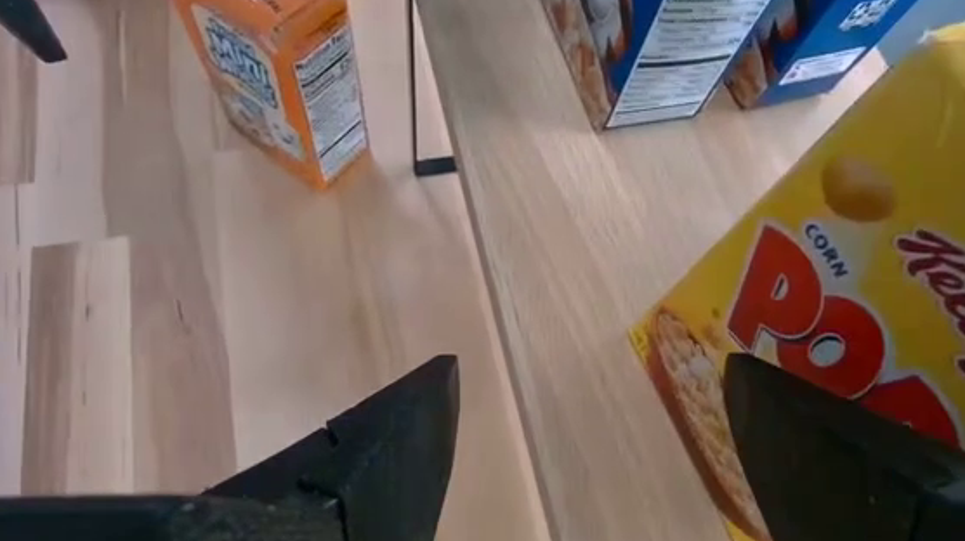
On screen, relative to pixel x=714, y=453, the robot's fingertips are higher.
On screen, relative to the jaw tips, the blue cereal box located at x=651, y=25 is higher.
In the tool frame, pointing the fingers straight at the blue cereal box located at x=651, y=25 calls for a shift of 2cm to the right and 7cm up.
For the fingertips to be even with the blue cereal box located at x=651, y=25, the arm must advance 8cm.
